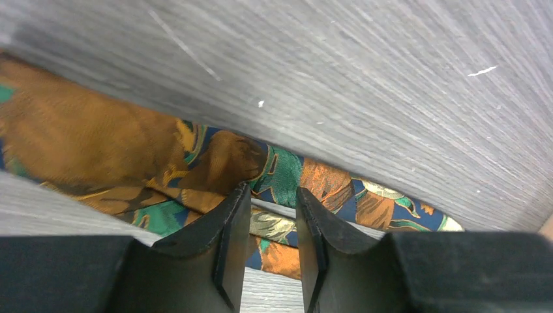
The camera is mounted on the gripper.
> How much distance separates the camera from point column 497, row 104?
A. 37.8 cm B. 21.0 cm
B
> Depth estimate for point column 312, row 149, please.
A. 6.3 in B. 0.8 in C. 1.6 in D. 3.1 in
A
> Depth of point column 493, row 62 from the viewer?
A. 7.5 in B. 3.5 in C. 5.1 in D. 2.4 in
A
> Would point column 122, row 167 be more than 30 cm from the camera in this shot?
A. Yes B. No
B
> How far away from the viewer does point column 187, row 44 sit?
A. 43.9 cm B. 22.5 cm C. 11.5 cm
C
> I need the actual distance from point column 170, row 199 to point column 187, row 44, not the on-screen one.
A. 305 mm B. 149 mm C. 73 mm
C
